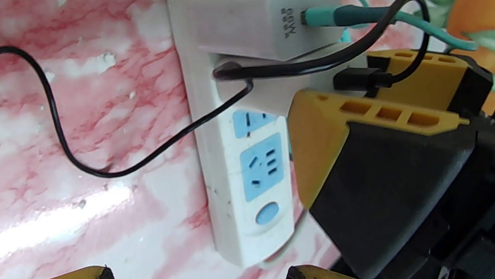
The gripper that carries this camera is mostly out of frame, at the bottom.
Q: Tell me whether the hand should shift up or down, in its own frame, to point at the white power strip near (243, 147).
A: down
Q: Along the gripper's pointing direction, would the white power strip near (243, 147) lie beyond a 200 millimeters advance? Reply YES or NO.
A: NO
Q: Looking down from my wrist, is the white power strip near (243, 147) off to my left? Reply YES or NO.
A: NO
